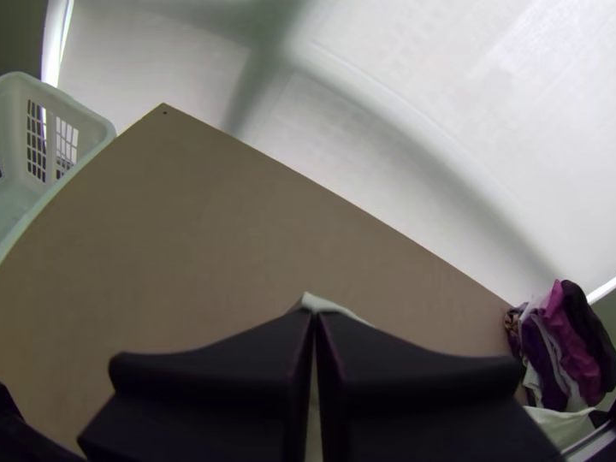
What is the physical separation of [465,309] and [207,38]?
2.398ft

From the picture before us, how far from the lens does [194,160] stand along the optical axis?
0.419 m

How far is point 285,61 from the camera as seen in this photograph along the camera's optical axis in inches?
17.65

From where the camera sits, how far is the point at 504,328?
58.8 cm

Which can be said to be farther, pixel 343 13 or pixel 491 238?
pixel 491 238

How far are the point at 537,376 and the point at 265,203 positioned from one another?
2.379 feet

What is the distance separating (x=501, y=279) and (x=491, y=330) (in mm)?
253

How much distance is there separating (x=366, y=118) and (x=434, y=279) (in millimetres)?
338

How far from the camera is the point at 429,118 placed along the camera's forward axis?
1.573 ft

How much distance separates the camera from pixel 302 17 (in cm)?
38.5

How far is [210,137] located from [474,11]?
0.492 metres

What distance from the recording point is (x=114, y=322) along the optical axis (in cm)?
24.0

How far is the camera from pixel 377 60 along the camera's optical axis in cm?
42.2

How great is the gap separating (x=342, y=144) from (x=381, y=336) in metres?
0.527

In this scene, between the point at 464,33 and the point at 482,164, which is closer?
the point at 464,33

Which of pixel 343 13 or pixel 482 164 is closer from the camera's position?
pixel 343 13

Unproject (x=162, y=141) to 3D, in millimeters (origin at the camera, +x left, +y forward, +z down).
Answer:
(227, 408, -140)

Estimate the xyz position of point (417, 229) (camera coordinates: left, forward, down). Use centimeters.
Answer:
(-25.9, 66.9, -0.4)

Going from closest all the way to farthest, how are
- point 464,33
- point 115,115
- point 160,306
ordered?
1. point 160,306
2. point 464,33
3. point 115,115

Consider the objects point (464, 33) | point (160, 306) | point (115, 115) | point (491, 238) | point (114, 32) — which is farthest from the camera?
point (491, 238)

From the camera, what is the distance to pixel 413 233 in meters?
0.673

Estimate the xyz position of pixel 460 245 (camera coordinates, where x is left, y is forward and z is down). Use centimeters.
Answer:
(-38.6, 67.7, 3.4)

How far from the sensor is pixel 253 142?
0.582 m
